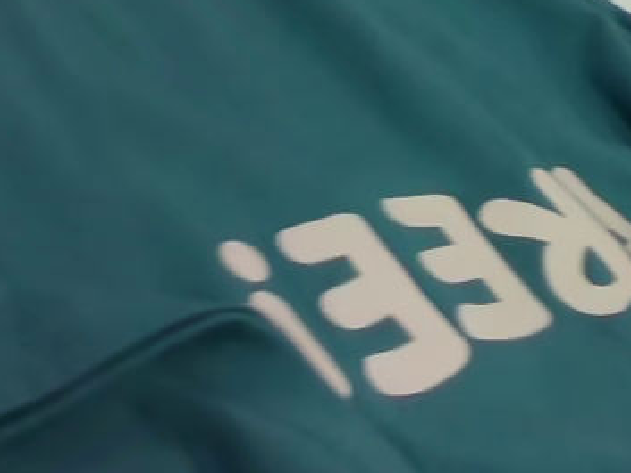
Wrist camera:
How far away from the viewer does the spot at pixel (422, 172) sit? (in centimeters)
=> 32.4 centimeters, roughly.
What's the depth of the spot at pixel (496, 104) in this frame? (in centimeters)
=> Depth: 37.1 centimeters.
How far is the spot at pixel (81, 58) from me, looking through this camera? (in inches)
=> That's 11.5 inches.
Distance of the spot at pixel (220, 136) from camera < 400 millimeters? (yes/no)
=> Yes.
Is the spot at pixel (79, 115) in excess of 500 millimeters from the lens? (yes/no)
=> No.
